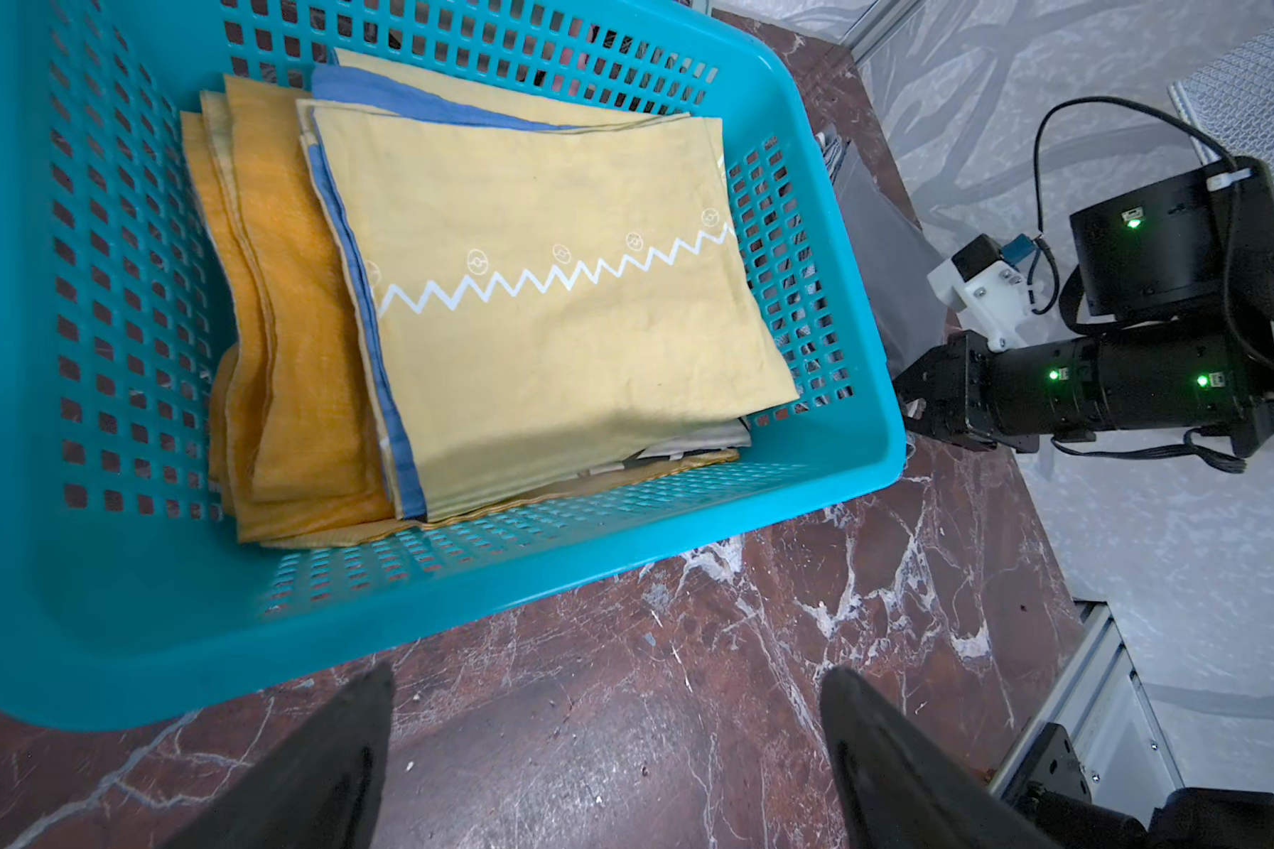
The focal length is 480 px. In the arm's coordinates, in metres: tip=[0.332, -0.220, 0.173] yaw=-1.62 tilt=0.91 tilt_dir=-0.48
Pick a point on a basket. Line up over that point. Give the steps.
Basket: pixel (111, 617)
Going straight down, the gripper lands at: (443, 638)
Error right in the picture ~ -0.097 m
Error up in the picture ~ 0.013 m
Picture right, in the arm's axes = (cos(yaw), sin(yaw)) = (cos(-1.62), sin(-1.62)) = (-0.049, -0.999)
Picture up, in the arm's axes = (-sin(yaw), cos(yaw)) = (0.999, -0.049)
Move = error right * picture right + error up * picture up = -0.097 * (-0.049, -0.999) + 0.013 * (0.999, -0.049) = (0.018, 0.096) m
Target = tip + move = (0.332, -0.220) + (0.018, 0.096) = (0.350, -0.124) m
Length of the move = sqrt(0.018**2 + 0.096**2) = 0.098 m
Lined up to begin with (within 0.02 m)? 0.098 >= 0.02, so no
